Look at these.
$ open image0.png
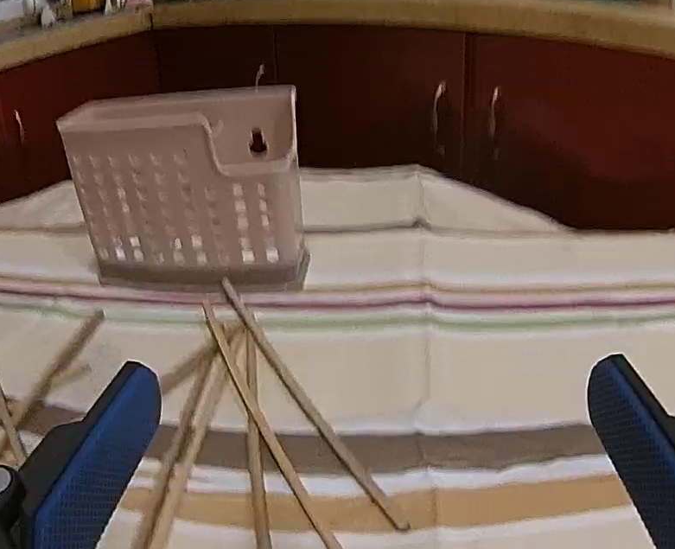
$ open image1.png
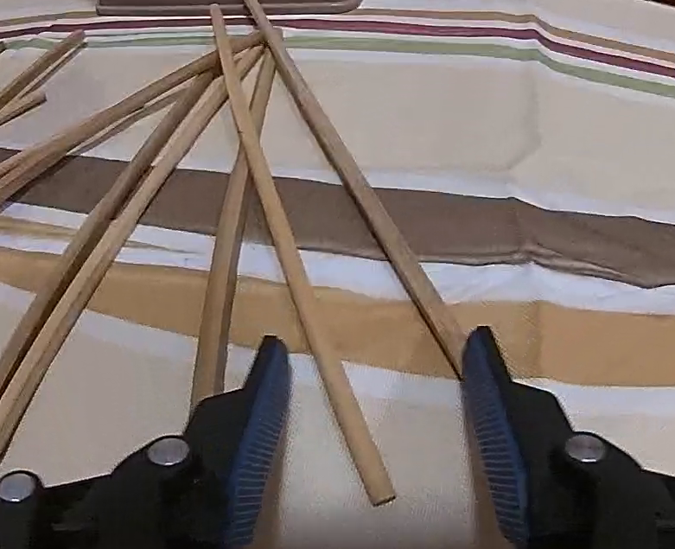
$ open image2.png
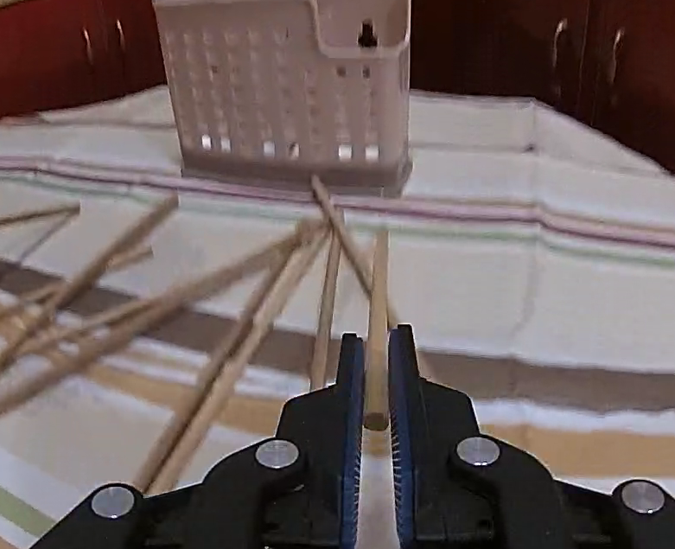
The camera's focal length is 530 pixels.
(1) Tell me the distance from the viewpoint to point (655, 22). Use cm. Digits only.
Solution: 50.2
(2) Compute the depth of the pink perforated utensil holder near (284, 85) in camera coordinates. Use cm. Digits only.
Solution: 34.3
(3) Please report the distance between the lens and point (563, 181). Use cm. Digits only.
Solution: 37.6
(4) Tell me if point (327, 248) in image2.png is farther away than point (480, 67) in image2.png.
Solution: no
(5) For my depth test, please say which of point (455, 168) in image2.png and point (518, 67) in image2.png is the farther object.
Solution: point (518, 67) in image2.png
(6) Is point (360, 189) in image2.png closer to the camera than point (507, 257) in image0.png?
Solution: yes
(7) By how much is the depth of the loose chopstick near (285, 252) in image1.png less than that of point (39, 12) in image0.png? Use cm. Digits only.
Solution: 102.1
